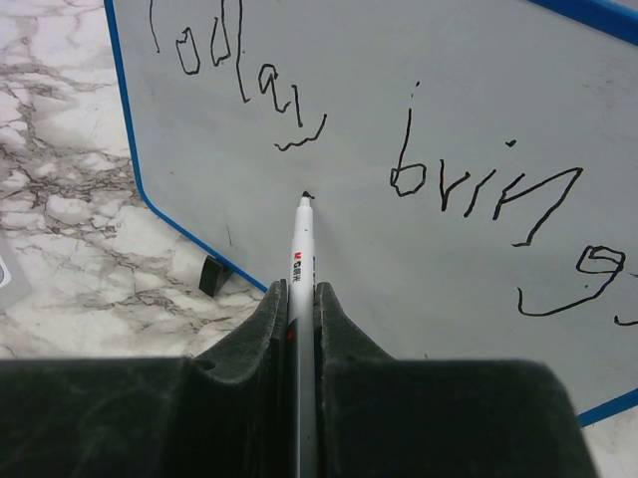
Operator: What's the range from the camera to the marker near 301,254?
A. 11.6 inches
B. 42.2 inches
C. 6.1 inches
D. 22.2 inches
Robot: C
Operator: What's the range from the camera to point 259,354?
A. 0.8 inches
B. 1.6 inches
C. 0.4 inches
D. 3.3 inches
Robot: D
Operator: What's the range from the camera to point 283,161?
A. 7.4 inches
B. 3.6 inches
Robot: A
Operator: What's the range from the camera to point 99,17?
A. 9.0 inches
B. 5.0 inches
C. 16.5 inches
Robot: C
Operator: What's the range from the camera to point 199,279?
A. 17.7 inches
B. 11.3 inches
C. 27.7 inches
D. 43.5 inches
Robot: B
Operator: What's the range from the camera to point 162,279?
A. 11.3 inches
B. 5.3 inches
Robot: A
